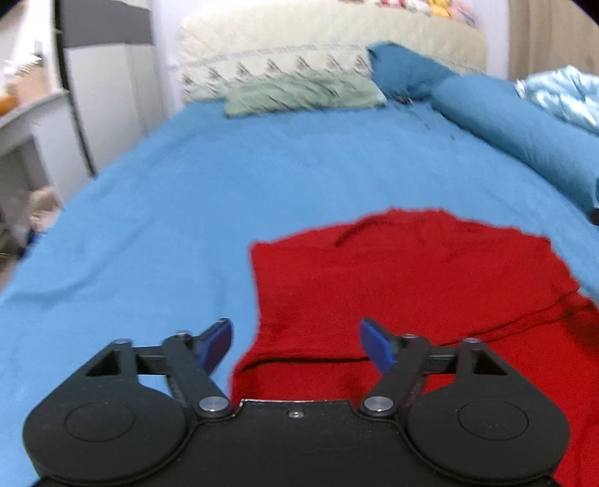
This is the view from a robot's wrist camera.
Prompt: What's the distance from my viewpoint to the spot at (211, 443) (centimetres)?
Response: 4.8 cm.

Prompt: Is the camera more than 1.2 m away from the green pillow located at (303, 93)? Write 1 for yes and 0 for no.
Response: 0

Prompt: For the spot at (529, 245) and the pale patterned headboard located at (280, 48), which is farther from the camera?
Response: The pale patterned headboard located at (280, 48).

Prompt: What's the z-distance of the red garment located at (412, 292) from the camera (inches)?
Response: 10.2 in.

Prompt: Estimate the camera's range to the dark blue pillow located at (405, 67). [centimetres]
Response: 101.2 cm.

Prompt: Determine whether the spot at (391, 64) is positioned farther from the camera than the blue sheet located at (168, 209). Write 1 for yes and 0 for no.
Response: 1

